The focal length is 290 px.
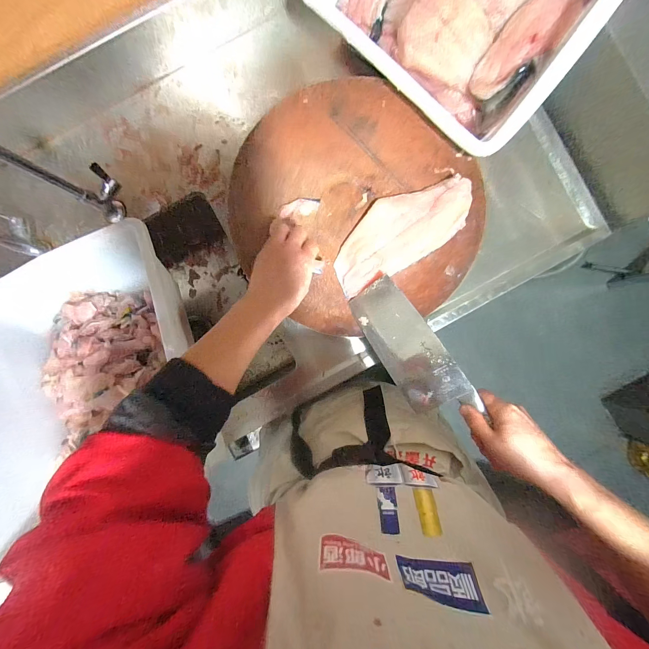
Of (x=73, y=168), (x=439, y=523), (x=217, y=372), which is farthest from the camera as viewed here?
(x=73, y=168)

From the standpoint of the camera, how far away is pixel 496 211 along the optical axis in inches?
28.76

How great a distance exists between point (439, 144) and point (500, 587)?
54.5cm

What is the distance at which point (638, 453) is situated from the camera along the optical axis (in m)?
1.372

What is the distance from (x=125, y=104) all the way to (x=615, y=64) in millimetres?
846

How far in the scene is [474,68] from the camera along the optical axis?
45.2 centimetres

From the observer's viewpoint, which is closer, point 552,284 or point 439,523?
point 439,523

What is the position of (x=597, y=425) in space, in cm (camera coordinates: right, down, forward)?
(138.9, 51.1, 146.7)

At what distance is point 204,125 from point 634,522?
0.848 meters

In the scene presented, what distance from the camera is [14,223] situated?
1.701 ft

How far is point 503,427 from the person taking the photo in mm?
355

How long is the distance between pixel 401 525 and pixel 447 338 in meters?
1.630

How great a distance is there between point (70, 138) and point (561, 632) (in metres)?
0.928

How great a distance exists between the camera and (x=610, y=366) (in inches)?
57.12

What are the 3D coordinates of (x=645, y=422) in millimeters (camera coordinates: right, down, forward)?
(1447, 443, 1302)

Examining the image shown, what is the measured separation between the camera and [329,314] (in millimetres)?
471

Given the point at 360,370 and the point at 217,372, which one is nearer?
the point at 217,372

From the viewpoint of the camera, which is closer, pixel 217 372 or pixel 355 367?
pixel 217 372

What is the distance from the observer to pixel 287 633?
16.3 cm

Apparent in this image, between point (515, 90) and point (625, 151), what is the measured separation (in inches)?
9.46

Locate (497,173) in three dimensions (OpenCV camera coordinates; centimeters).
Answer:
(40.1, -35.2, 67.1)

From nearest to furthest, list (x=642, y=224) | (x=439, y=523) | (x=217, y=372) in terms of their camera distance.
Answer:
(x=439, y=523) < (x=217, y=372) < (x=642, y=224)

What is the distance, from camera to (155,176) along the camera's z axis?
560mm
